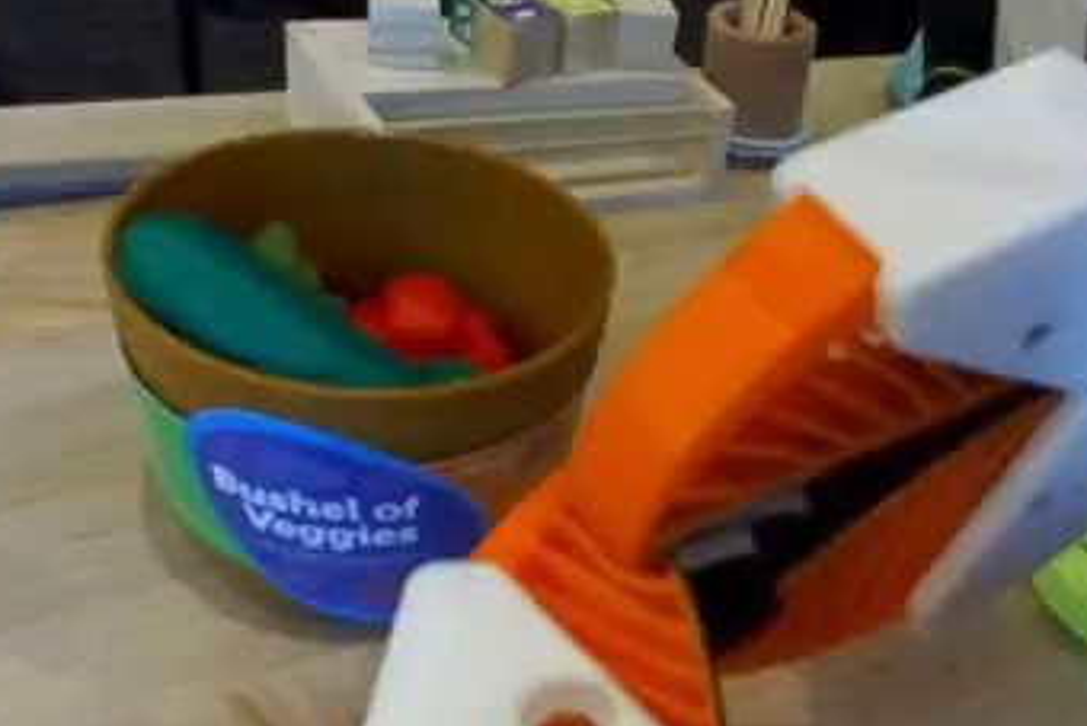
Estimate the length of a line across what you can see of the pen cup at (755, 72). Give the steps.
Physical span ~ 5.5 cm
Edges: (705, 66), (806, 78)
Apparent span = sqrt((806 - 705)**2 + (78 - 66)**2) = 102 px
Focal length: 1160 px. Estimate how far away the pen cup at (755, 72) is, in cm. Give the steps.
Distance from the camera = focal length * physical span / apparent span = 1160 * 5.5 / 102 = 62.5 cm
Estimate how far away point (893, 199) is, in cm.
15.2
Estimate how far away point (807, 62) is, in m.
0.625
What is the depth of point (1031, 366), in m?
0.170
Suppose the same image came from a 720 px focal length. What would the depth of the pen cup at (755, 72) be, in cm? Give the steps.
Distance from the camera = focal length * physical span / apparent span = 720 * 5.5 / 102 = 38.8 cm
